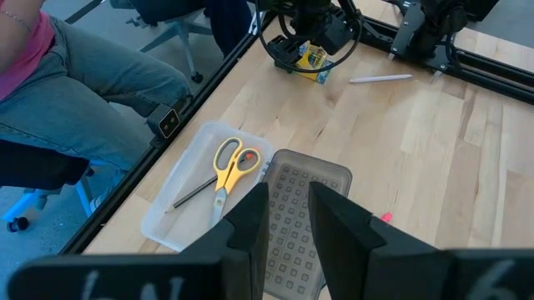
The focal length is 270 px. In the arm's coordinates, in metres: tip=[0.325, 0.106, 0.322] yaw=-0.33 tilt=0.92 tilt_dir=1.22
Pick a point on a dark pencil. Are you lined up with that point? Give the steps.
Dark pencil: at (193, 193)
Spot straight below the gripper: (266, 283)
Error right in the image ≈ -0.120 m
Error up in the image ≈ 0.134 m
Image right, in the arm's axes = (cos(yaw), sin(yaw)) = (cos(-0.33), sin(-0.33)) = (0.946, -0.324)
Image up, in the arm's axes = (-sin(yaw), cos(yaw)) = (0.324, 0.946)
Move = error right * image right + error up * image up = -0.120 * (0.946, -0.324) + 0.134 * (0.324, 0.946) = (-0.070, 0.166) m
Goal = tip + move = (0.325, 0.106) + (-0.070, 0.166) = (0.255, 0.272) m
Length of the move = sqrt((-0.070)^2 + 0.166^2) = 0.180 m
Lined up (within 0.02 m)? 0.180 >= 0.02, so no
